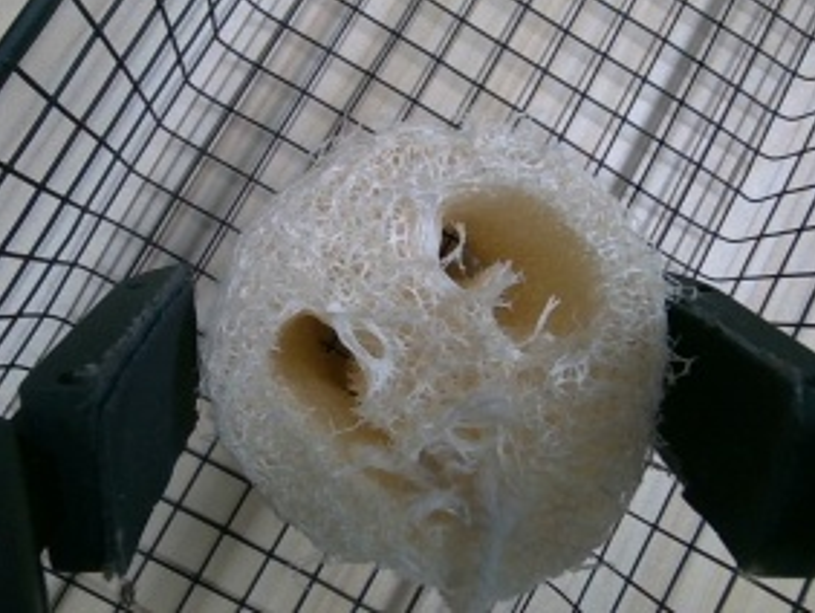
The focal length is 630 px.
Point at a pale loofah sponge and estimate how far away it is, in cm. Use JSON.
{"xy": [434, 362], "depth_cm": 7.0}
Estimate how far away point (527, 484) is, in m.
0.068
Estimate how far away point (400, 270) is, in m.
0.073
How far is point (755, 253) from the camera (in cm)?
17.5
